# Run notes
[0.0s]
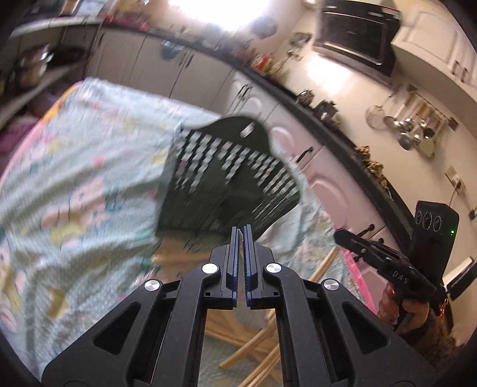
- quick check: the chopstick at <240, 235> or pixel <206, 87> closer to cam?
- the chopstick at <240, 235>
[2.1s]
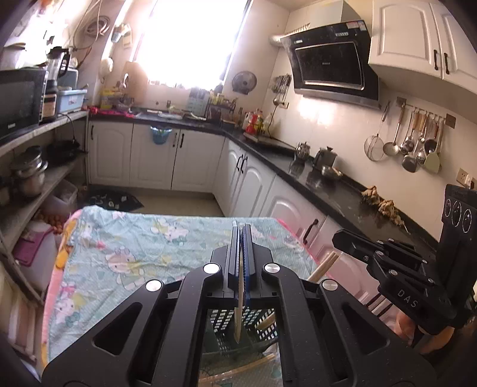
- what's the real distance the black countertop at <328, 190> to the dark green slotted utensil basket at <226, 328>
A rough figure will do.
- roughly 72 cm
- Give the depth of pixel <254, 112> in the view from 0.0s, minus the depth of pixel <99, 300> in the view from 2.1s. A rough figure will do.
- 82 cm
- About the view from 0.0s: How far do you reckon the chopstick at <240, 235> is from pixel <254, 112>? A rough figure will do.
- roughly 108 cm
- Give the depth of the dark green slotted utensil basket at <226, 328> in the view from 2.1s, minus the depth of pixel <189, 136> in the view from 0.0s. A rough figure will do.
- 4 cm
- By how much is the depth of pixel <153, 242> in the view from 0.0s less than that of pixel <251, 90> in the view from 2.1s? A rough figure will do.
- 177 cm
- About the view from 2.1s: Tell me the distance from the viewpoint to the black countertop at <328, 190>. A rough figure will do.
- roughly 77 cm
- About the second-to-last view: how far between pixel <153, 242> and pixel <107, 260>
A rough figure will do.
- roughly 7 cm
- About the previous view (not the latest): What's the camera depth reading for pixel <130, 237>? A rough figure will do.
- roughly 19 cm
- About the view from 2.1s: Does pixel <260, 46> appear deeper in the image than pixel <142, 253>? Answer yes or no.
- yes
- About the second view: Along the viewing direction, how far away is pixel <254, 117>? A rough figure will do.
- roughly 179 cm
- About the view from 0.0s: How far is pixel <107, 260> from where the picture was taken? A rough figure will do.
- roughly 16 cm
